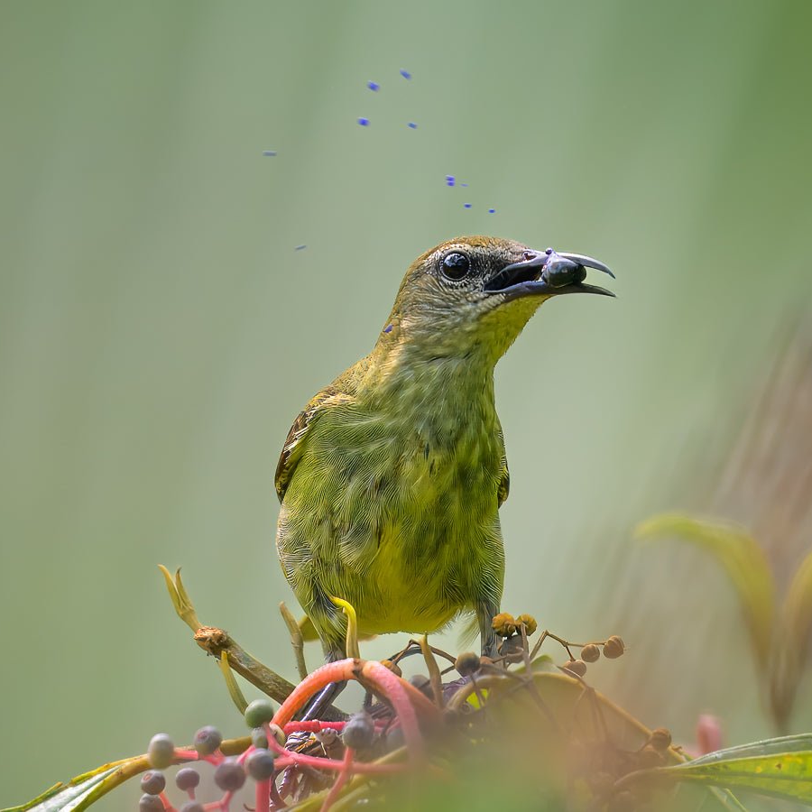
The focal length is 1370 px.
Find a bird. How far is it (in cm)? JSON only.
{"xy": [417, 452], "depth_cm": 25.2}
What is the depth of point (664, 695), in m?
0.24
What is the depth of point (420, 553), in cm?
25.1
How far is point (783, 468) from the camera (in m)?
0.21
